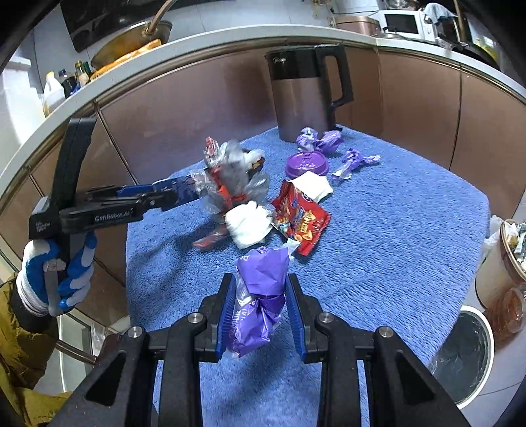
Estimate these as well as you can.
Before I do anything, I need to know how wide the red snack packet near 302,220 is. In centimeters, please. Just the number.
7.5

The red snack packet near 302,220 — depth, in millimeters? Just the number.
236

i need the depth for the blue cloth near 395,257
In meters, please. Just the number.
0.195

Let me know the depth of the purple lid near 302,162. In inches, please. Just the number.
13.7

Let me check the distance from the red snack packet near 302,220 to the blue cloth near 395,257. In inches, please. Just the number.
4.8

